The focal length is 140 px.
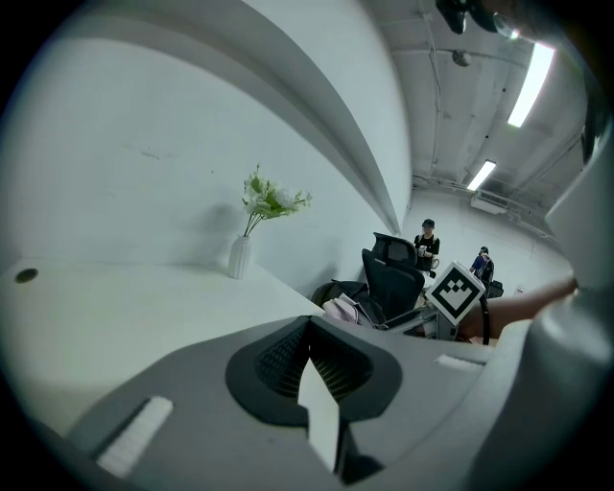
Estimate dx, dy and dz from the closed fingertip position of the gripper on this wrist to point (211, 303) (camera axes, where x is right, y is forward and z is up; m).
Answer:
(-0.206, 0.149, -0.069)

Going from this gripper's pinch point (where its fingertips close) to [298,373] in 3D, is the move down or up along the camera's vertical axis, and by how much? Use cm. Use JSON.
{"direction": "down", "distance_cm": 4.2}

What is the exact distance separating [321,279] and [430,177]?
376.9 centimetres

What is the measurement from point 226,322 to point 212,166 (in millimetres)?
402

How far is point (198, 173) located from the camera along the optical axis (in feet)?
1.043

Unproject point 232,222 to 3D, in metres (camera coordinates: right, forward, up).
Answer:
(-0.242, 0.443, 0.072)

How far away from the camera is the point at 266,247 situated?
1.894 ft

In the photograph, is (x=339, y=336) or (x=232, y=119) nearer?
(x=339, y=336)

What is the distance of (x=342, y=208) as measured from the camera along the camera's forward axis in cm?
94.2

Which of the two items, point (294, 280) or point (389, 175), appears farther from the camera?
point (389, 175)

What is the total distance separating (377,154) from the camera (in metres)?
0.781

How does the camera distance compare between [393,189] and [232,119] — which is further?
[393,189]

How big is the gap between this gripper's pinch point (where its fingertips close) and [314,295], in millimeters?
617

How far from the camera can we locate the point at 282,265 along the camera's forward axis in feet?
2.223

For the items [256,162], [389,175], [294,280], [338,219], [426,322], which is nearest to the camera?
[426,322]

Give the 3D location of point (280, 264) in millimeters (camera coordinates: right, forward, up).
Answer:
(-120, 666, -91)

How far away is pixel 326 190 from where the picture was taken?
75.4cm

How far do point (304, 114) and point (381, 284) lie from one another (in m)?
1.059

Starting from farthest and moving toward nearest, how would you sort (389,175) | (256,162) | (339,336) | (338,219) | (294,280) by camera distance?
(389,175) > (338,219) > (294,280) > (256,162) > (339,336)

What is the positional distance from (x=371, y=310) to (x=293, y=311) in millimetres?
610

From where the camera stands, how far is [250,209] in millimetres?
308

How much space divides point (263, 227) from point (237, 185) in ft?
0.597

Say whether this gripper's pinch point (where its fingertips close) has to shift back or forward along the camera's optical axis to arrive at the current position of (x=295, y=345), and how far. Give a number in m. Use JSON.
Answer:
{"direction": "back", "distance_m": 0.026}

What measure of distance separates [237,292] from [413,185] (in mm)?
4710

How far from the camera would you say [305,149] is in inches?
21.92

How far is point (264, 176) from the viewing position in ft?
1.548

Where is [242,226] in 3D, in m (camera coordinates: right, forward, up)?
(-0.221, 0.473, 0.062)
